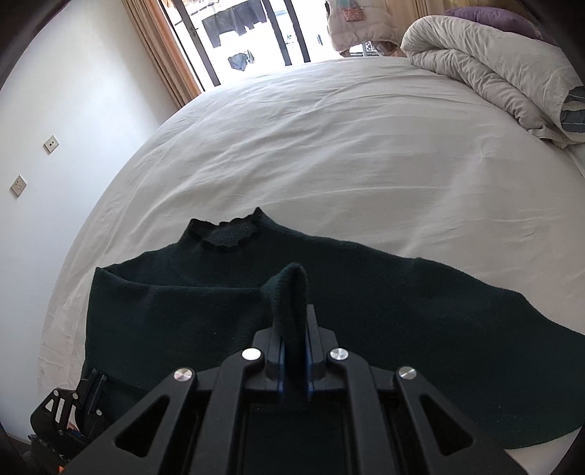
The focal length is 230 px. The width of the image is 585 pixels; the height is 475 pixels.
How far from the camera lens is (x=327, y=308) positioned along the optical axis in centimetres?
17.0

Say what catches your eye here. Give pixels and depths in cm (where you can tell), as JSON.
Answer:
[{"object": "rolled grey duvet", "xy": [493, 73]}, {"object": "purple pillow", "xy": [490, 16]}, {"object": "dark green knitted sweater", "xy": [384, 322], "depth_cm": 15.1}]

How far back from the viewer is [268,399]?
6.7cm

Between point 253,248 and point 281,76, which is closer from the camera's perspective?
point 253,248

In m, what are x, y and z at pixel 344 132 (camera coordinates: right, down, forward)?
(0.087, -0.199, 0.322)

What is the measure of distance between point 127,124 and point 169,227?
1.706 m

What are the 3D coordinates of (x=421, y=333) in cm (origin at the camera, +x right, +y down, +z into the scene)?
(9.5, 5.9, 13.8)

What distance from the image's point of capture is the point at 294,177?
0.280m

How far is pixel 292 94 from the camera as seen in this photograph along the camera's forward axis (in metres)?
0.501

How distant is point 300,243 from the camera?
20.8 centimetres

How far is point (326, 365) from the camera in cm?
7.7

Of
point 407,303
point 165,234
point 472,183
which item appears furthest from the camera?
point 165,234

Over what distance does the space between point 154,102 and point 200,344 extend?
7.108ft

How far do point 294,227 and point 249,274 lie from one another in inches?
2.70

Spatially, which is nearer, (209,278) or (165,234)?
(209,278)

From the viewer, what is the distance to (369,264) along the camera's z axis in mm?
180

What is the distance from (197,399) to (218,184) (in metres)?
0.310

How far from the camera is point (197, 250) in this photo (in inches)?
9.39
